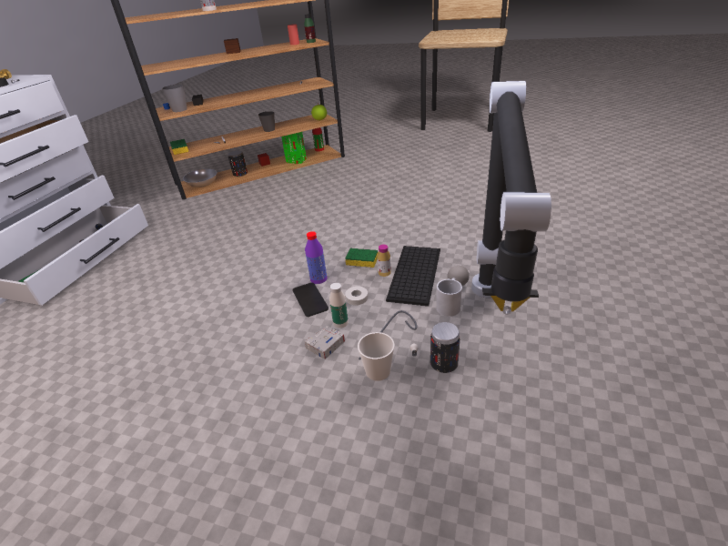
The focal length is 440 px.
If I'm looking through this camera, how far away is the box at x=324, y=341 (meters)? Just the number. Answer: 1.2
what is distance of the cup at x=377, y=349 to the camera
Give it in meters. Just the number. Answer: 1.1
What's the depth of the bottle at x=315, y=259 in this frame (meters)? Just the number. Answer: 1.4
